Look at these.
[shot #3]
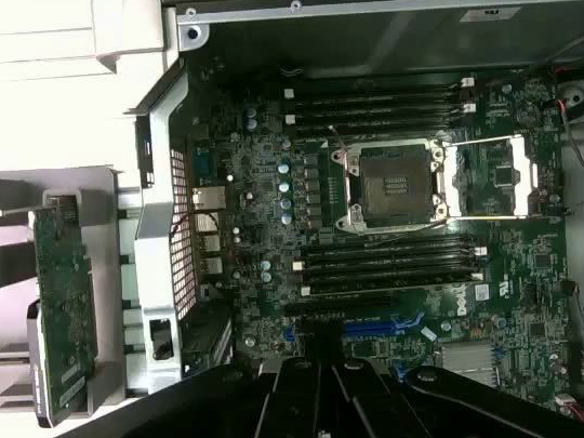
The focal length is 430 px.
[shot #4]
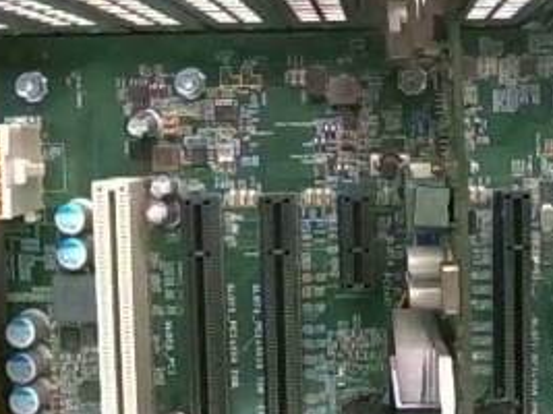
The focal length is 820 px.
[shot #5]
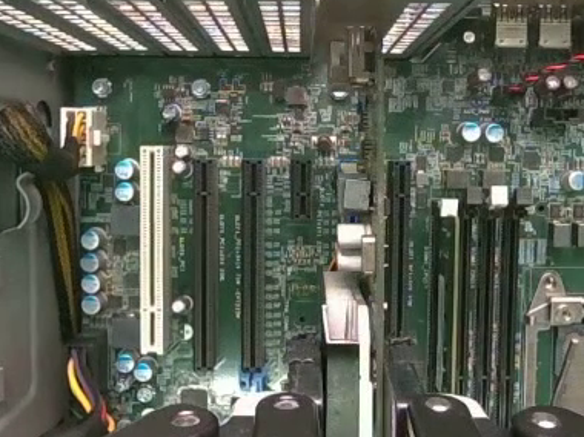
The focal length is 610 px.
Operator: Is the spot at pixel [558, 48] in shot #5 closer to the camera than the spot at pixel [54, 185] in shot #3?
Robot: yes
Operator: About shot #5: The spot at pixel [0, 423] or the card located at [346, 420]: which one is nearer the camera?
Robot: the card located at [346, 420]
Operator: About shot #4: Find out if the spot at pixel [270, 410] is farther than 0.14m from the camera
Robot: yes
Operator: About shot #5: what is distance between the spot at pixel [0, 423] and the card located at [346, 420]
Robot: roughly 0.141m
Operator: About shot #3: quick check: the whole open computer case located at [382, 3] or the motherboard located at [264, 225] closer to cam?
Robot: the whole open computer case
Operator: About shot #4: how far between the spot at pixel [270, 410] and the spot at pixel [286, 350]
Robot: roughly 0.017m
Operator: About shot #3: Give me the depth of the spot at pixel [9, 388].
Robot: roughly 0.366m
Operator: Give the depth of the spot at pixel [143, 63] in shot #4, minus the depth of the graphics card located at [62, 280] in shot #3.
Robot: -0.089m
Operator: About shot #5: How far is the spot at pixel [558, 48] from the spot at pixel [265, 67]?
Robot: roughly 0.121m
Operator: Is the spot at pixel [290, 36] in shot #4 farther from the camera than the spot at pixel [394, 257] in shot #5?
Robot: no
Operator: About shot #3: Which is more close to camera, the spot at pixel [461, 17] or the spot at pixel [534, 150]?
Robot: the spot at pixel [461, 17]
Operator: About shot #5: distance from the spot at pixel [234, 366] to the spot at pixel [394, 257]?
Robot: roughly 0.084m
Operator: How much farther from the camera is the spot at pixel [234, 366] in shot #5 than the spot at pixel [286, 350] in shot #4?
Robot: 0.045m
